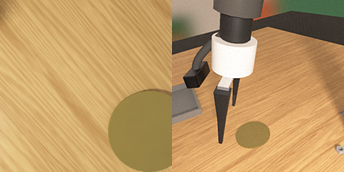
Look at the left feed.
The coaster near 148,131 — depth? A rough figure will do. Tell me briefly.
Answer:
216 millimetres.
What's the camera's distance to the surface at 74,62? A rough figure will do. Tell me briefly.
Answer:
About 216 millimetres.
Tell me how far it is between the surface at 132,75 and the coaster near 148,131. A rough figure will do. Tell me briefly.
Answer:
About 66 millimetres apart.
depth of the surface at 134,167
A rough figure will do. Tell me briefly.
Answer:
219 millimetres or so.
